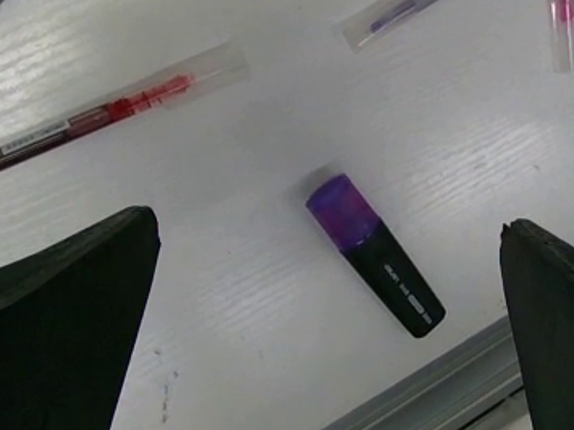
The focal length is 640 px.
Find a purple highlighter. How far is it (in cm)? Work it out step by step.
Pixel: (341, 210)
Endpoints: (359, 272), (397, 242)
Size in pixels = √((397 - 359)² + (272 - 242)²) = 48 px
Physical size ≈ 2.5 cm
Distance from the camera = focal length × physical size / size in pixels = 640 × 2.5 / 48 = 33.3 cm
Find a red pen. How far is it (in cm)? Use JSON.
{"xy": [565, 8], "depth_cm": 36.1}
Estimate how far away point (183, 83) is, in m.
0.29
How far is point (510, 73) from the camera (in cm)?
35.7
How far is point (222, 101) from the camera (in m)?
0.30
